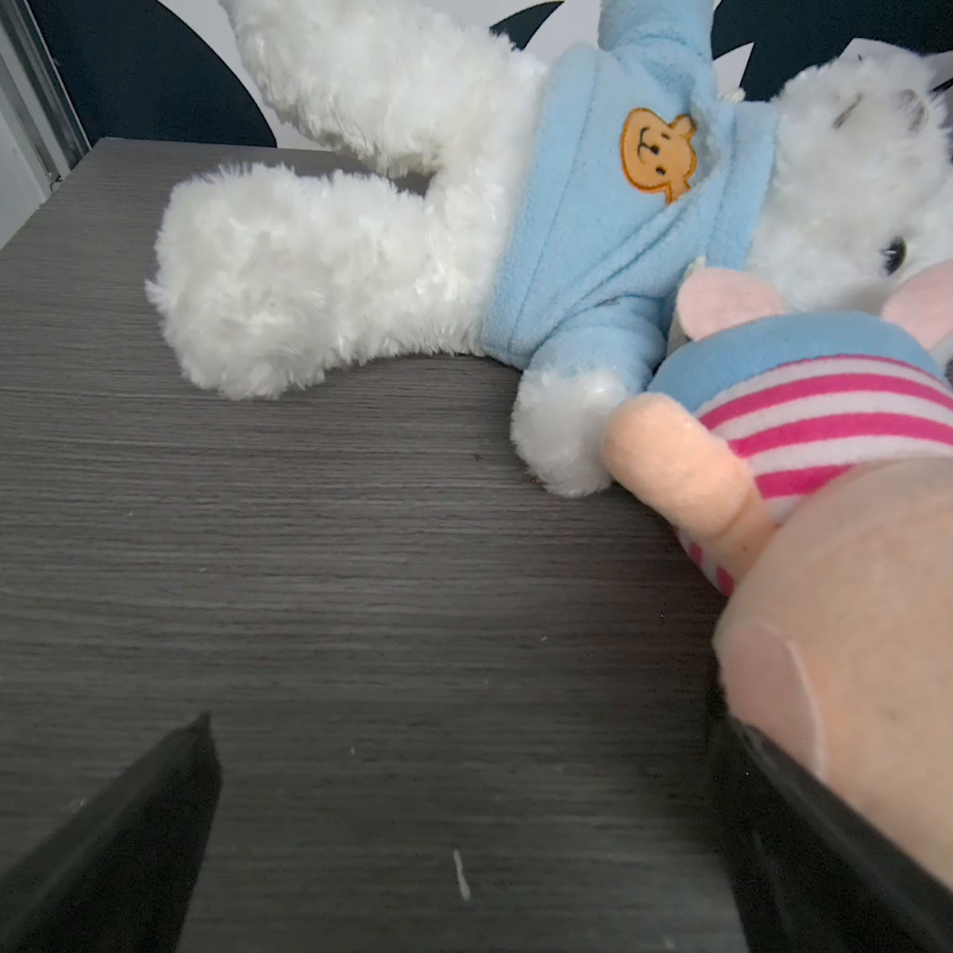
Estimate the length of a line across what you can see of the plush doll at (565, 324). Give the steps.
True size: about 14.1 cm
Endpoints: (565, 55), (565, 494)
Size in pixels = 494 - 55 = 439 px
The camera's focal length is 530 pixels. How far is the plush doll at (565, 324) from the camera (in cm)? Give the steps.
Depth = focal length * true size / size in pixels = 530 * 14.1 / 439 = 17.0 cm
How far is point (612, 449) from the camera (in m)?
0.140
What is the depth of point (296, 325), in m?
0.169
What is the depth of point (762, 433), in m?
0.131
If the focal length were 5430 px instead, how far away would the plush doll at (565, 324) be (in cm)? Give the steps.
Depth = focal length * true size / size in pixels = 5430 * 14.1 / 439 = 174.4 cm
